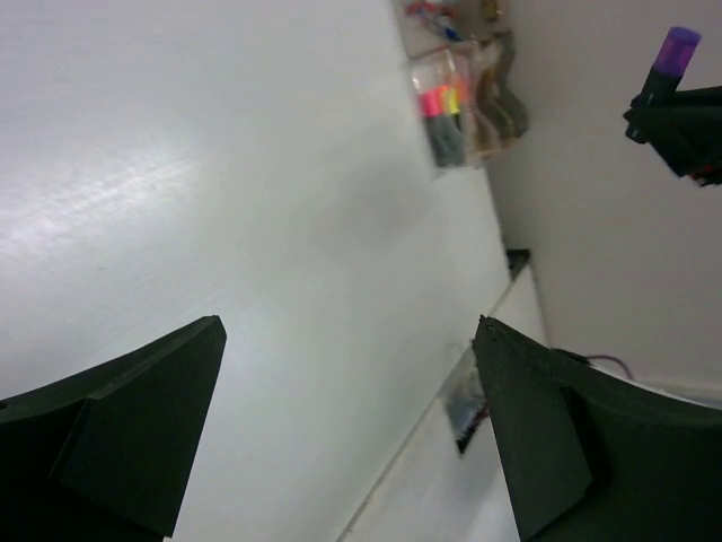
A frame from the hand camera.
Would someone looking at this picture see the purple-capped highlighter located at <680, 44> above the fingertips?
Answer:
Yes.
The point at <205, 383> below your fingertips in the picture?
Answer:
Yes.
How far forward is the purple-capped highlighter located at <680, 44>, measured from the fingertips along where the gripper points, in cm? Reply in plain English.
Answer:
The approach-axis offset between the TCP and the purple-capped highlighter located at <680, 44> is 29.2 cm.
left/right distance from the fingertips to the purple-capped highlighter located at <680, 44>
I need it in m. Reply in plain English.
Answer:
Laterally, the purple-capped highlighter located at <680, 44> lies away from the gripper tips by 0.270 m right.
